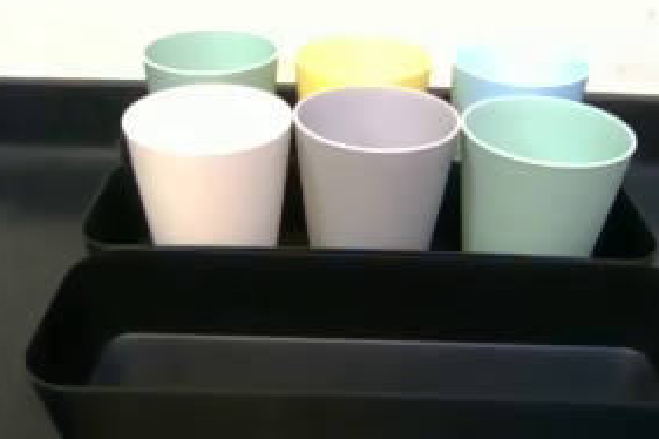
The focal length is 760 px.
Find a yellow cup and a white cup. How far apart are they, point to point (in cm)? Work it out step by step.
Yellow cup: pixel (341, 62), depth ≈ 45.7 cm
White cup: pixel (207, 130), depth ≈ 36.0 cm
Offset across the image ≈ 8.7 cm
Depth offset = 45.7 − 36.0 = 9.7 cm
Straight-line distance = √(offset across the image² + depth offset²) = √(8.7² + 9.7²) = 13.0 cm
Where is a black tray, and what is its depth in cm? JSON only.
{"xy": [263, 355], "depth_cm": 33.7}
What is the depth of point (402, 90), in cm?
37.4
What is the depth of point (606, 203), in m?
0.347
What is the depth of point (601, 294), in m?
0.330
